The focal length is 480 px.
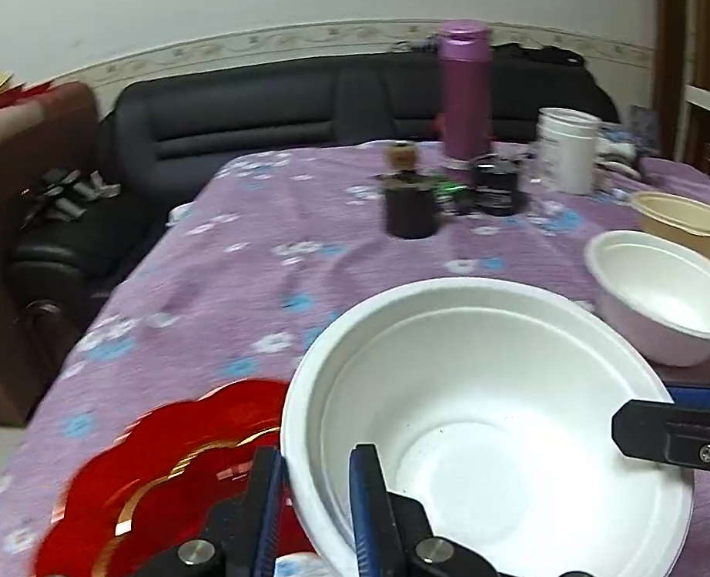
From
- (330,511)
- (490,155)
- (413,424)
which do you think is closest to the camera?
(330,511)

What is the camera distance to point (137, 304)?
0.375 metres

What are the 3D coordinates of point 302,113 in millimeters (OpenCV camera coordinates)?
(-167, -587, 1502)

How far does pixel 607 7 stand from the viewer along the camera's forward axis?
1517 mm

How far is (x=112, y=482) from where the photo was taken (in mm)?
191

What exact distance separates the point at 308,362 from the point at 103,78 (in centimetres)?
198.1

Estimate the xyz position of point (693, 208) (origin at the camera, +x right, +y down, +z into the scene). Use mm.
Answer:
(431, -112, 484)

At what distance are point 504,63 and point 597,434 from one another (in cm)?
167.5

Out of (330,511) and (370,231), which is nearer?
(330,511)

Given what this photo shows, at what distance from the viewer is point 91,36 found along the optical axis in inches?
59.27

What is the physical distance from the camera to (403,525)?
3.48 inches

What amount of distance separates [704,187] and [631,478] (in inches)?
28.59

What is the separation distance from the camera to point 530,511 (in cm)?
14.8

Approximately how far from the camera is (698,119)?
124.2 centimetres

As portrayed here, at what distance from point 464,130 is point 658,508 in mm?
533

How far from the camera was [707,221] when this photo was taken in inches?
18.48

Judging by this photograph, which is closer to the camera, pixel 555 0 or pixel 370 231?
pixel 370 231

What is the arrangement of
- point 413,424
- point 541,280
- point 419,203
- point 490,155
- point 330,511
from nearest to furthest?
point 330,511 → point 413,424 → point 541,280 → point 419,203 → point 490,155

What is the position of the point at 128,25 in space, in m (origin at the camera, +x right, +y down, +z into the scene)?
(-0.858, -1.066, 1.509)

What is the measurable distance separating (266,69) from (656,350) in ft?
5.097

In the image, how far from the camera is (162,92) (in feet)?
4.882

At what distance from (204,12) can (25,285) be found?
1.184 metres

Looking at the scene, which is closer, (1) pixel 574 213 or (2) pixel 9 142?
(1) pixel 574 213
